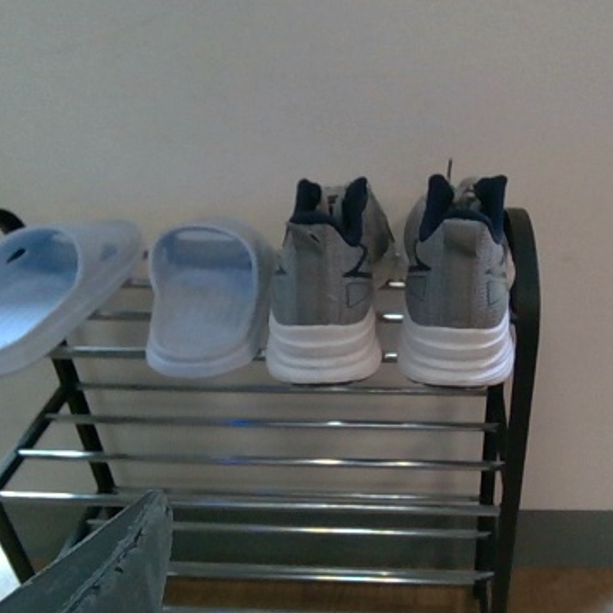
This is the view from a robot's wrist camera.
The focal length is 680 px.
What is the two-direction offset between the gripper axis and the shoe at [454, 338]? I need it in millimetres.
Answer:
25 mm to the right, then 130 mm down
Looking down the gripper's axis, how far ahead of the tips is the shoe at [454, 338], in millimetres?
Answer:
Approximately 303 mm
